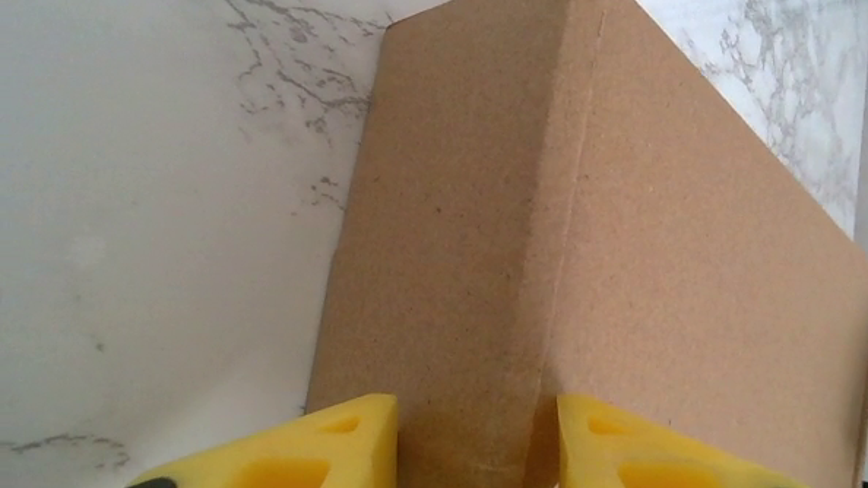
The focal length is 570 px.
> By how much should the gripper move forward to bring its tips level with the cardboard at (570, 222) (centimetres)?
1.3
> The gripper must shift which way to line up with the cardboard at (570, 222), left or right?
right
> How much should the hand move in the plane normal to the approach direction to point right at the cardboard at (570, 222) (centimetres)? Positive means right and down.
1.5, -3.2
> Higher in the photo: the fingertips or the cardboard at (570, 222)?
the cardboard at (570, 222)
